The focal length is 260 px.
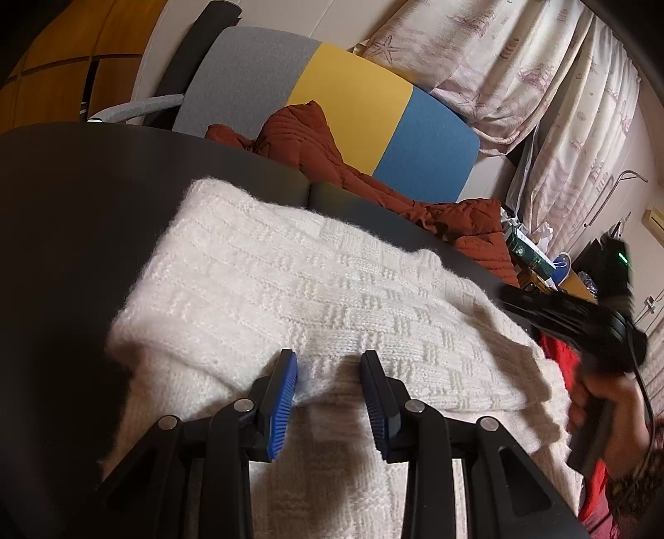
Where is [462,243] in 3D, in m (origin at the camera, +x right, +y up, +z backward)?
(0.333, 0.109, -0.554)

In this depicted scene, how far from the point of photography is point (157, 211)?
179mm

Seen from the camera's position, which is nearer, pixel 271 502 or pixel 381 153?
pixel 271 502

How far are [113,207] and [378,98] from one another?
894mm

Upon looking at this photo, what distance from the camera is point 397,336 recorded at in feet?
0.471

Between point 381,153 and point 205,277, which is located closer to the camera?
point 205,277

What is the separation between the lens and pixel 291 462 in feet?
0.291

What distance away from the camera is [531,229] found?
3.557 feet

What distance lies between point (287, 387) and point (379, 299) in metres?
0.094

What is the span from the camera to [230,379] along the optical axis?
0.094 m

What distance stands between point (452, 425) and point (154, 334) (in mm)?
117

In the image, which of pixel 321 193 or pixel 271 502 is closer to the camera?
pixel 271 502

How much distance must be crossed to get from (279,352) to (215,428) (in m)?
0.055

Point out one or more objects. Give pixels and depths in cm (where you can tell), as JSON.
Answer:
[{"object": "white knit sweater", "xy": [315, 290], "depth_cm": 15.4}, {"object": "dark desk", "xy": [75, 215]}]

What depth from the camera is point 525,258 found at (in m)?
0.899

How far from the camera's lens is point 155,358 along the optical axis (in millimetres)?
84

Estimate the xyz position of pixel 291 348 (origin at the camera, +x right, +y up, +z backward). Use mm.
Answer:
(-17, -30, -120)

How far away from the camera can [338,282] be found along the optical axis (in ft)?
0.549
